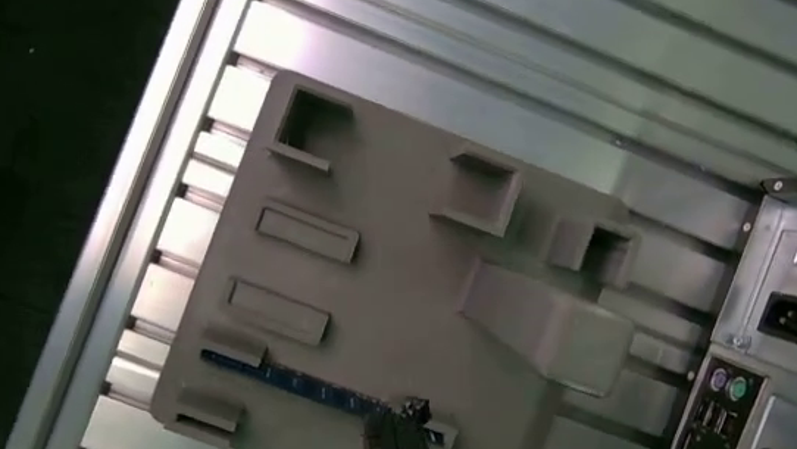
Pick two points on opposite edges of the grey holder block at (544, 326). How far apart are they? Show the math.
Real size ≈ 2.6 cm
Opposite edges: (529, 362), (559, 292)
Size in pixels = √((559 − 529)² + (362 − 292)²) = 76 px
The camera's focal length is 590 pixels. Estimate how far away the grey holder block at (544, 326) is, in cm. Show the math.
Depth = focal length × real size / size in pixels = 590 × 2.6 / 76 = 20.2 cm
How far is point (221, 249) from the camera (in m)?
0.320
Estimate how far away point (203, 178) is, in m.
0.327
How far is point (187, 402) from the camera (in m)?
0.302
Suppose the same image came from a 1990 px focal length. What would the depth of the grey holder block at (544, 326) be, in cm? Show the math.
Depth = focal length × real size / size in pixels = 1990 × 2.6 / 76 = 68.1 cm
